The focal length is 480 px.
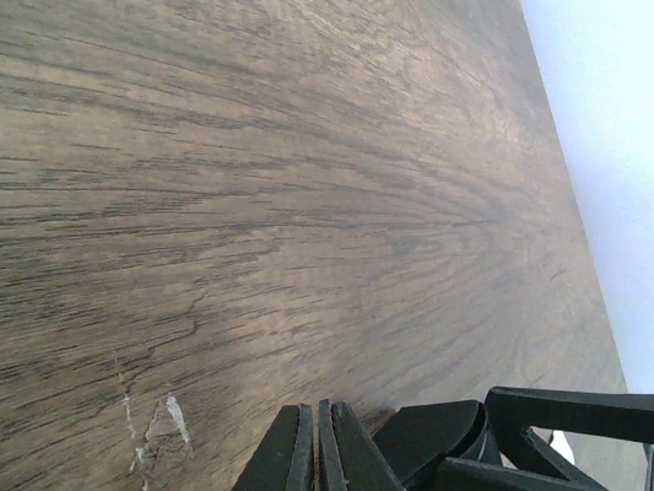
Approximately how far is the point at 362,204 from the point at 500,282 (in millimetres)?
147

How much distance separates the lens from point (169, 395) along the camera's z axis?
3.97 inches

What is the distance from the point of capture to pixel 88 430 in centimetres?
8.6

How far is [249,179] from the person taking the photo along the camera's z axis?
138 mm

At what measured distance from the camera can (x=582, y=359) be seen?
426 millimetres

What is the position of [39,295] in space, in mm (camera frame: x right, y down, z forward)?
(-52, 9, 85)

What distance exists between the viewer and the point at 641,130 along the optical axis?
1.953 feet

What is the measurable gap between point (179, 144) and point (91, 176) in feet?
0.088

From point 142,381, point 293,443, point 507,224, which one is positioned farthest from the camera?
point 507,224

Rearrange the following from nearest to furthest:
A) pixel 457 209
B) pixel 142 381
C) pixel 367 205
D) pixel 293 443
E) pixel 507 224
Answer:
1. pixel 293 443
2. pixel 142 381
3. pixel 367 205
4. pixel 457 209
5. pixel 507 224

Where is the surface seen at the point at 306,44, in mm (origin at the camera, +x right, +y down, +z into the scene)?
(-8, -76, 182)

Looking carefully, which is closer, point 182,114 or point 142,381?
point 142,381

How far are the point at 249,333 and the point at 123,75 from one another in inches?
2.74

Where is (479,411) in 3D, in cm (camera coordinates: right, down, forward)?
(4.6, 5.0, 14.5)

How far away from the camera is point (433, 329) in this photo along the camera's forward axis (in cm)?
20.9

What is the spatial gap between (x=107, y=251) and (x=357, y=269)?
0.093 meters

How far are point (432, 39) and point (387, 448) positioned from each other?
0.255 metres

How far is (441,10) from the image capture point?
337 millimetres

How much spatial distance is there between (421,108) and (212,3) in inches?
5.67

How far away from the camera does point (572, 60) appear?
63.4 cm

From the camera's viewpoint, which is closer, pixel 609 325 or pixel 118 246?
pixel 118 246

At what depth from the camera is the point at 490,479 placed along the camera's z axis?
10.5 cm

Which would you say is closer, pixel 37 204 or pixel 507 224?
pixel 37 204
